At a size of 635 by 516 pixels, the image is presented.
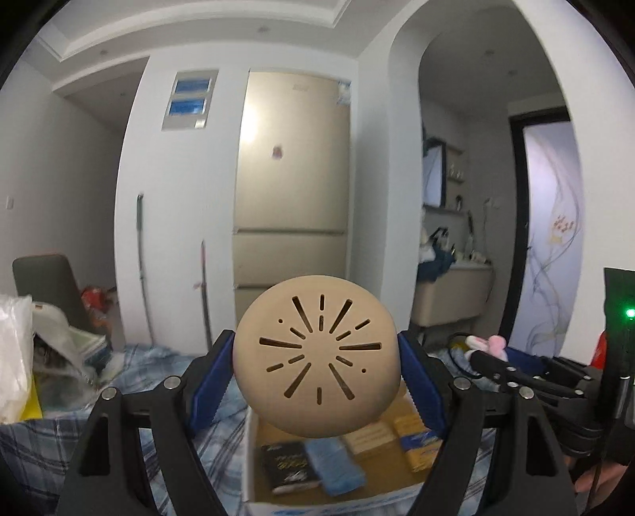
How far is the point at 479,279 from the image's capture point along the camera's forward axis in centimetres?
150.5

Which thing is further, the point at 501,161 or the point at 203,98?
the point at 501,161

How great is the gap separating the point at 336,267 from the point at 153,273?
119.2 centimetres

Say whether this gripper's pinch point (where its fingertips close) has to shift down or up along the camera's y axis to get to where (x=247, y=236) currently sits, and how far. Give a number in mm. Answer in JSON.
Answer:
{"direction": "up", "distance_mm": 170}

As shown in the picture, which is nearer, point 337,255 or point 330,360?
point 330,360

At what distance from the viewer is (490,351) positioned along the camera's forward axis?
0.154m

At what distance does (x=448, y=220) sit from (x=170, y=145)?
2.241m

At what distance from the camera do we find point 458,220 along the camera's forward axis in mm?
1921

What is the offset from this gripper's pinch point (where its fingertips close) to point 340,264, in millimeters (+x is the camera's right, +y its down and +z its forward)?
(110, -51, 1018)

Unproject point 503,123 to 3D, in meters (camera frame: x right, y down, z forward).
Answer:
(1.658, -1.286, 1.403)

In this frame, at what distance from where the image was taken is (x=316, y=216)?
1080 millimetres

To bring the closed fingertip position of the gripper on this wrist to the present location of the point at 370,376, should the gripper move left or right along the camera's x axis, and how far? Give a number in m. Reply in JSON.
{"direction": "right", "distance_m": 0.022}

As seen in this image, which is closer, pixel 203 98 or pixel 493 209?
pixel 203 98

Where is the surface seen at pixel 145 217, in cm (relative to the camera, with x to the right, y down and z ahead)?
(-112.5, -32.8, 128.4)

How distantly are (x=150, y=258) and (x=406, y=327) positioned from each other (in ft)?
5.651

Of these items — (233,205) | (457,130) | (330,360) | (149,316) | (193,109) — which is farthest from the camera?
(457,130)

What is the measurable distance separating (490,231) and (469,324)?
0.890 m

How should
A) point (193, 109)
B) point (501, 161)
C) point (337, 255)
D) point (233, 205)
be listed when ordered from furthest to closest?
1. point (501, 161)
2. point (193, 109)
3. point (337, 255)
4. point (233, 205)

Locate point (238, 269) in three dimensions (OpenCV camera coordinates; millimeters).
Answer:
(-345, 6, 1032)

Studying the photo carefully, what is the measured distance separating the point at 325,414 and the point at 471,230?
7.846ft

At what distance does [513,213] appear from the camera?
58.57 inches

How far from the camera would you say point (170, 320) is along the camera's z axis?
56.41 inches

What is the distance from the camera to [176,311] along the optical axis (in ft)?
4.713

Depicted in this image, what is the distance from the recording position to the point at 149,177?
1245 millimetres

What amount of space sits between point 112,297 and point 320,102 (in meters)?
3.136

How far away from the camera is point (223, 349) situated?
96 millimetres

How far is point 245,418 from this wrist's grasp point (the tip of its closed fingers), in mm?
249
